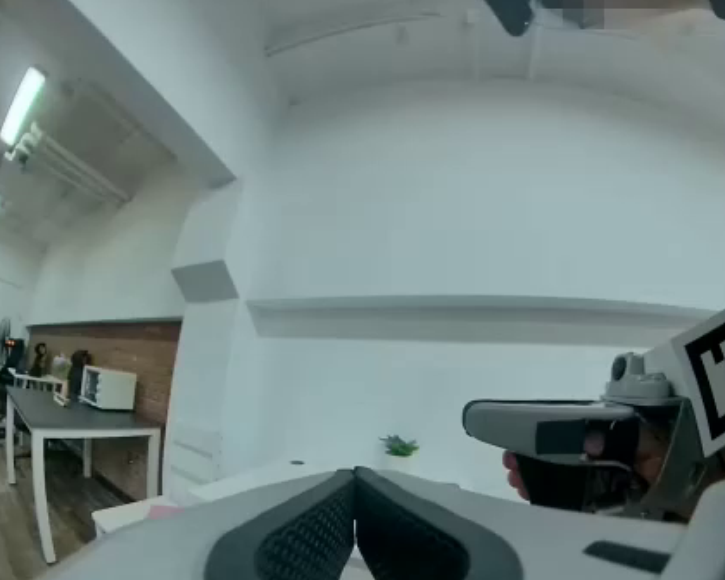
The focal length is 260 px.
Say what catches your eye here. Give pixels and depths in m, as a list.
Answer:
- small potted plant (397, 447): 0.877 m

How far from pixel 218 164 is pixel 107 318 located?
1.58 meters

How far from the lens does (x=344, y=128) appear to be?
1.53 meters

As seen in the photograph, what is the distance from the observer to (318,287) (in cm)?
112.6

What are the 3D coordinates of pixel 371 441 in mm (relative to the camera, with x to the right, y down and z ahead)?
(47, 626, 968)

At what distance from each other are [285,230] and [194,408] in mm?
992

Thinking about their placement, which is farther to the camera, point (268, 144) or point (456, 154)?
point (268, 144)

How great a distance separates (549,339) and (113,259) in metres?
3.21

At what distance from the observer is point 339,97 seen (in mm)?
1708

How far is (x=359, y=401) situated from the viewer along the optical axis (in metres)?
1.05

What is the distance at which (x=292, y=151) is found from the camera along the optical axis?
1.55 meters

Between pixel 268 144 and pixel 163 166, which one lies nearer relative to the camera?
pixel 268 144

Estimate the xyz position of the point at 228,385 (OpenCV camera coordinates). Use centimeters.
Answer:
(-60.4, 41.7, 102.7)

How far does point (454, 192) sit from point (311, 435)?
4.187 ft

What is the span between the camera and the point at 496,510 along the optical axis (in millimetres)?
60

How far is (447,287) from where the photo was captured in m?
0.99

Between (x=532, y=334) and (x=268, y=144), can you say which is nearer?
(x=532, y=334)

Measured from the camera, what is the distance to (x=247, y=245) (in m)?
1.25
